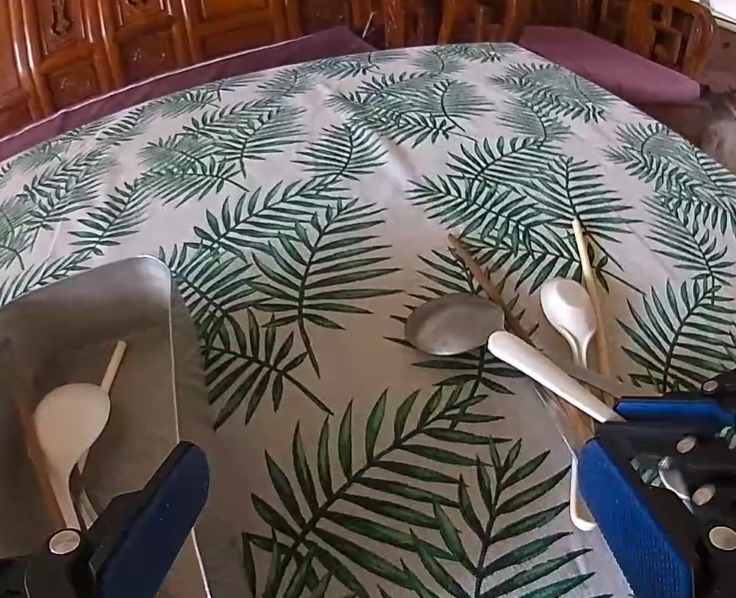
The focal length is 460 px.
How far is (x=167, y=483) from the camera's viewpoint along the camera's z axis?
0.090 metres

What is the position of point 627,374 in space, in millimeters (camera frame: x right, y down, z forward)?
(136, 39, 214)

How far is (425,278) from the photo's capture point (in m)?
0.268

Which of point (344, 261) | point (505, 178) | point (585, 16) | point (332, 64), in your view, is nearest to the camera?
point (344, 261)

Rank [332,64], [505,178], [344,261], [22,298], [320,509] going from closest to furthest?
[320,509] → [22,298] → [344,261] → [505,178] → [332,64]

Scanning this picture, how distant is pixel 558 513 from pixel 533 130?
1.178 ft

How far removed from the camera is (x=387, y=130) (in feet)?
1.339

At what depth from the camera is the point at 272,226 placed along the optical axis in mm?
310

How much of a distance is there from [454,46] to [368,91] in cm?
24.2

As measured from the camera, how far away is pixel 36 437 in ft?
0.553

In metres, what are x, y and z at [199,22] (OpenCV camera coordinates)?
(-0.441, -0.709, 0.973)

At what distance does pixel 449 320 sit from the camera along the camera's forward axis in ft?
0.791

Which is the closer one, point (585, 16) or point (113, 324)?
point (113, 324)

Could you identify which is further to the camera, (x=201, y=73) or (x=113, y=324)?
(x=201, y=73)

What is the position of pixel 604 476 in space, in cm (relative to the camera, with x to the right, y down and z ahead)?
(5.4, 4.1, 9.1)

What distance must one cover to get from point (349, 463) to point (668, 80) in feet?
3.868

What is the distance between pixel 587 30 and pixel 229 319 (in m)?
1.565

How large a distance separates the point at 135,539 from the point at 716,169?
0.545 m

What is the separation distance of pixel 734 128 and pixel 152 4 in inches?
75.47

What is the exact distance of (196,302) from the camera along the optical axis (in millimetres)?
264

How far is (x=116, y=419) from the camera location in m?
0.204

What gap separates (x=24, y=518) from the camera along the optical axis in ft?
0.525

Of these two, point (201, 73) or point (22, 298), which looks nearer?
point (22, 298)
